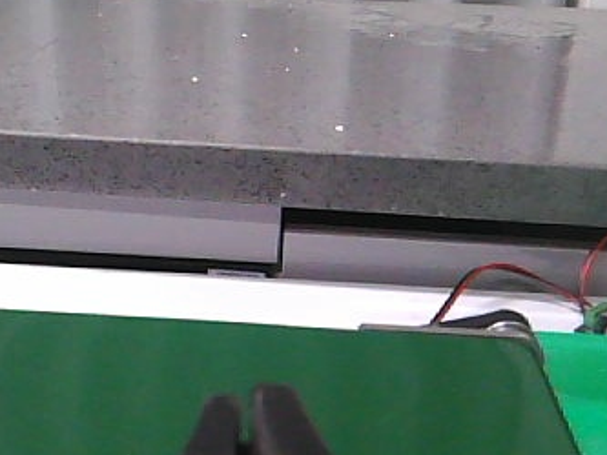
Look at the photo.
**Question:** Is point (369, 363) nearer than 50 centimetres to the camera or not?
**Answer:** yes

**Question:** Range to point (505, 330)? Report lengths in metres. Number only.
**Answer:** 0.405

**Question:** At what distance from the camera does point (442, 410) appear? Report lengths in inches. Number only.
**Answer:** 13.7

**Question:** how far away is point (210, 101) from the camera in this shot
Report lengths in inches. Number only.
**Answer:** 25.1

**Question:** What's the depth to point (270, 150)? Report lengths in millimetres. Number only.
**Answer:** 545

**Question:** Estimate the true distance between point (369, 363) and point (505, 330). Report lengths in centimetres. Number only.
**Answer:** 6.9

